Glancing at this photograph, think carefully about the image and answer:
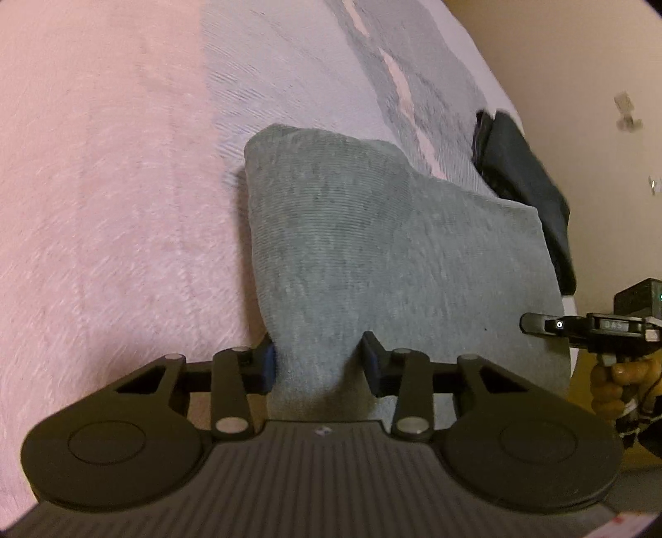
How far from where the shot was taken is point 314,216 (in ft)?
0.496

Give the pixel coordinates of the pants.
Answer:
(396, 257)

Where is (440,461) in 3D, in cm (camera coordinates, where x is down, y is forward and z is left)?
(4.0, 5.5, -2.3)

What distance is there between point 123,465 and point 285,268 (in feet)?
0.365

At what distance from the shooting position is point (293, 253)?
146mm

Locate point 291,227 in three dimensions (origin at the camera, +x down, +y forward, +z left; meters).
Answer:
(-0.024, 0.148, 0.020)

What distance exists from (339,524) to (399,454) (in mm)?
22

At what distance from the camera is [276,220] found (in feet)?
0.482

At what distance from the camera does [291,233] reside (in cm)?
14.7

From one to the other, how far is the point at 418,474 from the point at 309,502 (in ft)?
0.074

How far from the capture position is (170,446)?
0.053 meters

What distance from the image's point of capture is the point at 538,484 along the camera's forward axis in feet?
0.126

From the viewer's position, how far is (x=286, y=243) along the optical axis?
0.479 feet

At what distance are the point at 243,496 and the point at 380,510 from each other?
25 millimetres

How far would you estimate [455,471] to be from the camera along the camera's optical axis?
0.050 metres
